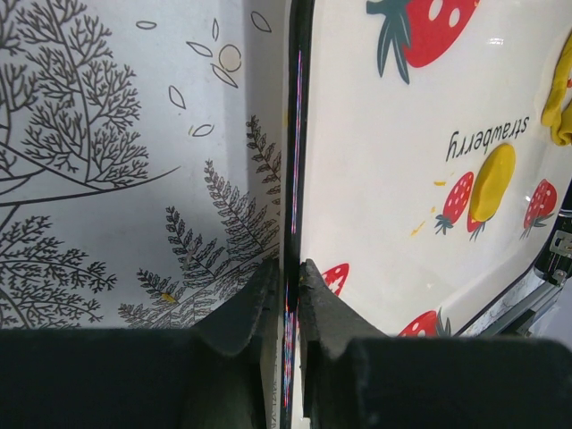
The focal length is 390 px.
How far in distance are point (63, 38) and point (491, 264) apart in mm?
350

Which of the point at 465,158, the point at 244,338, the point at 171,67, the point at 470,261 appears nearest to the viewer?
the point at 244,338

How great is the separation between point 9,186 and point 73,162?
0.01 m

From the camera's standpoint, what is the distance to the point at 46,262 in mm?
97

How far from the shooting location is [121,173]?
0.10 m

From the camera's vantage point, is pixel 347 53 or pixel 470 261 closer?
pixel 347 53

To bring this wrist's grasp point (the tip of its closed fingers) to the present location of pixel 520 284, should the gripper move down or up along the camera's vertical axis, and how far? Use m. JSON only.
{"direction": "down", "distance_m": 0.064}

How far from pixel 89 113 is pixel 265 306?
0.06 meters

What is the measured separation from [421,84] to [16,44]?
0.478 ft

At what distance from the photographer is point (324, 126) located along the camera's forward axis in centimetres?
13.8

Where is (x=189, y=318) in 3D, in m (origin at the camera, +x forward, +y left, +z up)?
(0.134, 0.034, -0.036)

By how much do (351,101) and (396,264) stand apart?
0.353ft

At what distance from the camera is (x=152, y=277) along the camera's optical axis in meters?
0.12

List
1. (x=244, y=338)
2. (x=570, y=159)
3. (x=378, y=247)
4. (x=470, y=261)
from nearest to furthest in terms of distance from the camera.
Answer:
(x=244, y=338), (x=378, y=247), (x=470, y=261), (x=570, y=159)

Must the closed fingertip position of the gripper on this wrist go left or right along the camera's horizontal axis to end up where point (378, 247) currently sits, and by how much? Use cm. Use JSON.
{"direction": "right", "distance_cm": 4.7}

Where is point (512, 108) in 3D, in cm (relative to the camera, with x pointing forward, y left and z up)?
(24.1, -14.4, 6.7)

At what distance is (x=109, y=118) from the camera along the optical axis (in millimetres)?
94

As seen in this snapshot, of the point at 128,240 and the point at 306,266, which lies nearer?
the point at 128,240

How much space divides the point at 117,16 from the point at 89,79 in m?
0.02

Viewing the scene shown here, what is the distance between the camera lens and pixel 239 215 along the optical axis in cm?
13.1

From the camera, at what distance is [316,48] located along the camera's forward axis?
0.12 m

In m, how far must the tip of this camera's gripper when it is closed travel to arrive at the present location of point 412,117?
0.09

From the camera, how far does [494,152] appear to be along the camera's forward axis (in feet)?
0.81

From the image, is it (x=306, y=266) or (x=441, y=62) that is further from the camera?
(x=441, y=62)

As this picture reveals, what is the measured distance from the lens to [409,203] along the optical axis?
199 millimetres

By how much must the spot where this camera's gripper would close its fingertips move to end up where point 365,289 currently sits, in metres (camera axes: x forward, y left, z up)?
(0.053, -0.042, -0.019)

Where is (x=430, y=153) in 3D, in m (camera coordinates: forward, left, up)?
(0.194, -0.073, 0.031)
